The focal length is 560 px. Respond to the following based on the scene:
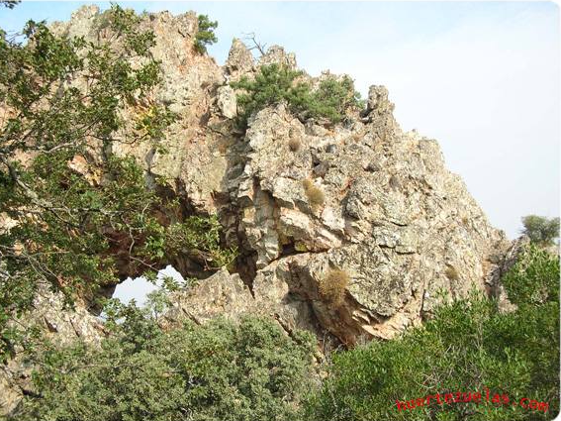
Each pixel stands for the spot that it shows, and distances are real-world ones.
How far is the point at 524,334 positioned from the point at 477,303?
54.1 inches

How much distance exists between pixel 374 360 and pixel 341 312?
9.96 metres

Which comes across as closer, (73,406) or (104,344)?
(73,406)

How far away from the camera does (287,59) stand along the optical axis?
118 feet

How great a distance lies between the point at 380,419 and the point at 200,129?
22514mm

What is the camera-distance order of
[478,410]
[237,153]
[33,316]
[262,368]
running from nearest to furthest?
[478,410] → [262,368] → [33,316] → [237,153]

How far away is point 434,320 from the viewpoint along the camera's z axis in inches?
585

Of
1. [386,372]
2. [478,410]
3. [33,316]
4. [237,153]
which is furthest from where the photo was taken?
[237,153]

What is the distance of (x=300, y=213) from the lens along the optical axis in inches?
1075

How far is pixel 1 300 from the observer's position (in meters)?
11.3

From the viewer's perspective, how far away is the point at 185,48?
1411 inches

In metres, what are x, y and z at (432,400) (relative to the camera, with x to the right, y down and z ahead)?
(3.55, 4.43, 12.99)

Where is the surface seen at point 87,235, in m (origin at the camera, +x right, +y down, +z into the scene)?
(-4.44, 0.57, 12.73)

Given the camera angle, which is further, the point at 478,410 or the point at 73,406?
the point at 73,406

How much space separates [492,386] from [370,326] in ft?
43.8

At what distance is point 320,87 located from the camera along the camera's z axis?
35076mm

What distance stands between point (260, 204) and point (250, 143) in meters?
3.37

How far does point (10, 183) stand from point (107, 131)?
8.30ft

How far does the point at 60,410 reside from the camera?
14.7 meters

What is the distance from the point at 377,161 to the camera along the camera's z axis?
28.3 m

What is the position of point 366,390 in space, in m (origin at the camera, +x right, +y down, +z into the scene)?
(2.35, 4.91, 15.18)

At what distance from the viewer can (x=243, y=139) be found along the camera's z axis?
31403 mm

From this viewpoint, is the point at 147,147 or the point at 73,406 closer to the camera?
the point at 73,406
